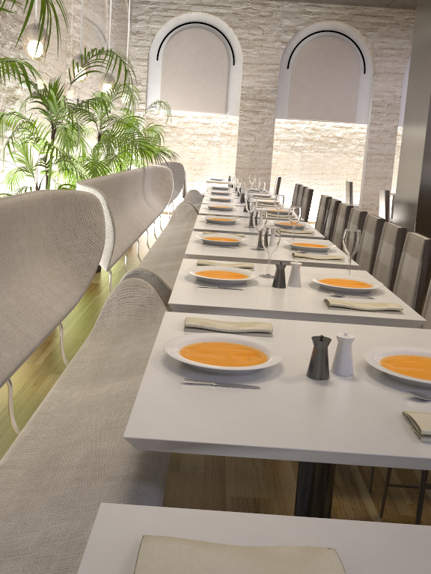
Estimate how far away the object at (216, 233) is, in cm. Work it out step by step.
Opposite edges: (201, 231), (245, 236)
Actual size ≈ 28.9 cm
Apparent size = sqrt((245 - 201)^2 + (236 - 231)^2) = 44 px
Focal length ≈ 660 px
Depth = focal length * actual size / apparent size = 660 * 28.9 / 44 = 433.5 cm
